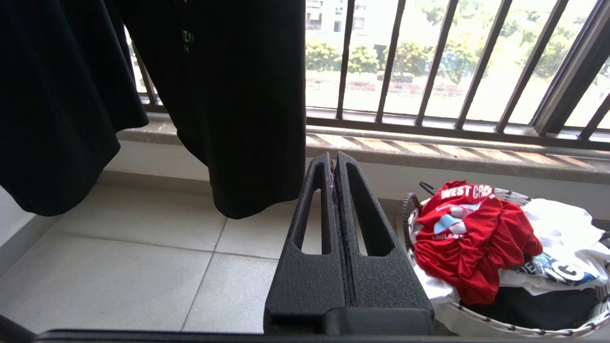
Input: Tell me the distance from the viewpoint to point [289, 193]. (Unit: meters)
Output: I'd estimate 0.436 m.
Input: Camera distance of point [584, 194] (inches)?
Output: Looks like 37.5 in.
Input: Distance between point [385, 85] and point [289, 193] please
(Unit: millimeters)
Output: Roughly 614 mm in a straight line.
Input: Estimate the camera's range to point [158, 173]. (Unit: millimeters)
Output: It's roughly 1137 mm from the lens.
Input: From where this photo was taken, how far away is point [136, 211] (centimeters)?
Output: I'd estimate 110.9 cm.
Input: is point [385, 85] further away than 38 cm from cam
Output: Yes.
